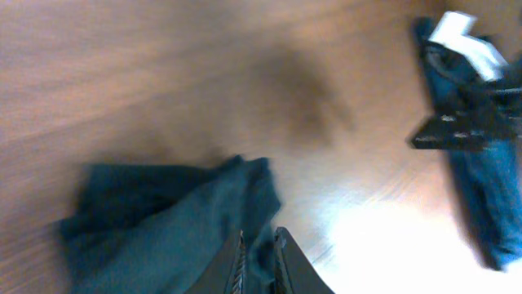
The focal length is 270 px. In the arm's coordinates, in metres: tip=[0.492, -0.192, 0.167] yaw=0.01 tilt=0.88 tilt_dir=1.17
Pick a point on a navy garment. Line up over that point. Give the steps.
Navy garment: at (157, 219)
Spot straight below the gripper: (180, 237)
Error right in the image: about -0.022 m
Error up in the image: about 0.016 m
Image right, in the arm's axes = (cos(yaw), sin(yaw)) = (cos(0.01), sin(0.01)) = (1.000, 0.010)
Image up, in the arm's axes = (-sin(yaw), cos(yaw)) = (-0.010, 1.000)
Move = error right * image right + error up * image up = -0.022 * (1.000, 0.010) + 0.016 * (-0.010, 1.000) = (-0.022, 0.016) m
Target = tip + move = (0.492, -0.192) + (-0.022, 0.016) = (0.470, -0.176) m
Length of the move = sqrt((-0.022)^2 + 0.016^2) = 0.027 m
Already lined up (within 0.02 m)? 0.027 >= 0.02, so no
